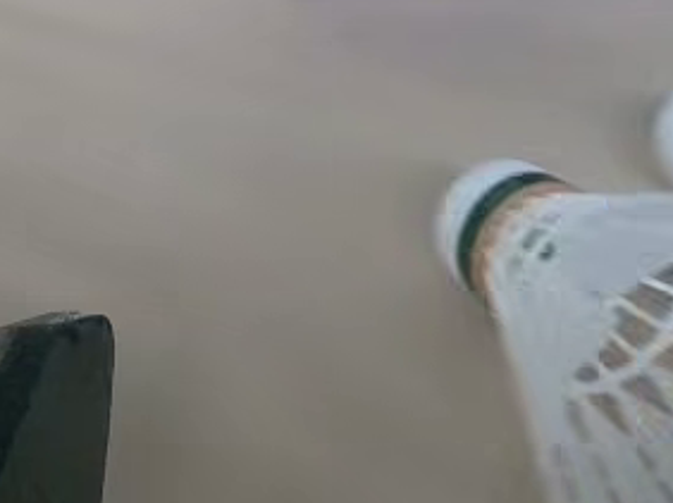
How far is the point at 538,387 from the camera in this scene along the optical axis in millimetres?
153

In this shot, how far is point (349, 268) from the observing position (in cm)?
18.9

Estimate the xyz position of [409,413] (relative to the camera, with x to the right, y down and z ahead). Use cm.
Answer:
(1.2, 2.8, 16.1)

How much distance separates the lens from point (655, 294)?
0.480 ft

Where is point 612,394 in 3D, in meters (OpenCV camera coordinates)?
(0.042, 0.022, 0.144)

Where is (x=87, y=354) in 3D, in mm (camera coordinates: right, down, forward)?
(-24, 10, 91)

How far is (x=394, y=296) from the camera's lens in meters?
0.182

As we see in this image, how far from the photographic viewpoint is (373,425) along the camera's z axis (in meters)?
0.160

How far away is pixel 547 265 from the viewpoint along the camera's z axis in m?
0.162

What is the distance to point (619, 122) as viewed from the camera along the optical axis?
8.38 inches

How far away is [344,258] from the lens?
191 millimetres

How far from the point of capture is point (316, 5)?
0.895 feet
